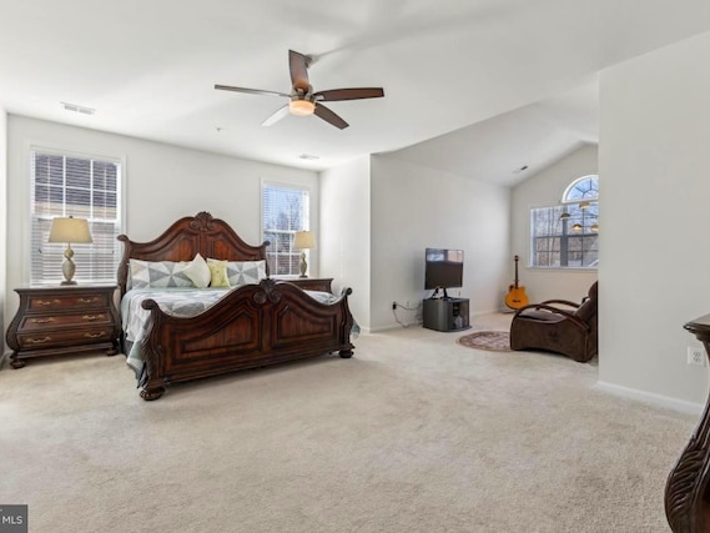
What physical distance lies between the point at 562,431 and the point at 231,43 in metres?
3.49

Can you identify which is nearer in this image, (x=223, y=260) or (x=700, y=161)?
(x=700, y=161)

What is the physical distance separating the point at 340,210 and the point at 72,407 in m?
4.29

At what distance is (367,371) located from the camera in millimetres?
3537

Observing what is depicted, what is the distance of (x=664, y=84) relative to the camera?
282 cm

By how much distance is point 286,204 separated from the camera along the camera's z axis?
6.01 metres

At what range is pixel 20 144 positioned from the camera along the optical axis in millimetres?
3846

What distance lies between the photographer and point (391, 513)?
154cm

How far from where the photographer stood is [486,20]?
2486mm

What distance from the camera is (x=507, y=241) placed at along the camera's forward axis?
7794 mm

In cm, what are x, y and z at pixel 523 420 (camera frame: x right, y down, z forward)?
(112, 103, 248)

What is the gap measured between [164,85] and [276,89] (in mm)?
1004

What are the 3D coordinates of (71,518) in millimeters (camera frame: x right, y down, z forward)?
(-1156, 1027, 1436)

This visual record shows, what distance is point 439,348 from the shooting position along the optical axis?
448 centimetres

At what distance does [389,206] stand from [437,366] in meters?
2.71

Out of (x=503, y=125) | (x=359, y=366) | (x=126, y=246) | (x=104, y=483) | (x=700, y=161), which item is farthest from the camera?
(x=503, y=125)

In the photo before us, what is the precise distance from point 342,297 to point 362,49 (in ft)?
7.77

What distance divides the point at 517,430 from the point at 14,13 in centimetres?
420

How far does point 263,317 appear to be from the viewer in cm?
341

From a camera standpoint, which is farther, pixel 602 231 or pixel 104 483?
pixel 602 231

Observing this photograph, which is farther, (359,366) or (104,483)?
(359,366)

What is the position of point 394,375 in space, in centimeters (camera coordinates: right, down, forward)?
(37, 102, 342)

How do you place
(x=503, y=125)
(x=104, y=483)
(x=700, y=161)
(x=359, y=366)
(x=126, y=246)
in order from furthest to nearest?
(x=503, y=125) → (x=126, y=246) → (x=359, y=366) → (x=700, y=161) → (x=104, y=483)
